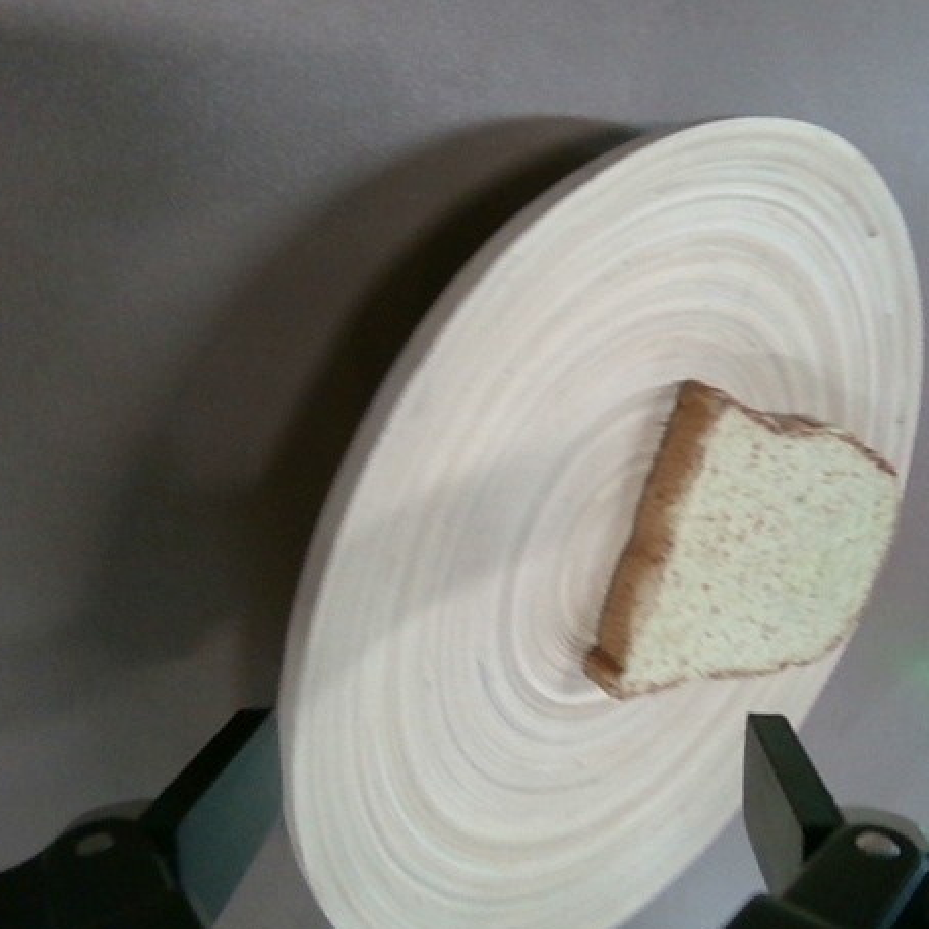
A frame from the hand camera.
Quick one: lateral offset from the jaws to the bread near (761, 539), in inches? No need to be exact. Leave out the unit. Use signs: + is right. 3
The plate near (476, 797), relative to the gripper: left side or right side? left
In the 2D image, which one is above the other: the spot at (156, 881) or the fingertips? the fingertips
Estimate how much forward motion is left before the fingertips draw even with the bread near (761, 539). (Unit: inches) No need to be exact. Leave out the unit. 6
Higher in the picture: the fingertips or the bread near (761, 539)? the bread near (761, 539)
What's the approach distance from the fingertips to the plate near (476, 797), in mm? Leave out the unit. 96
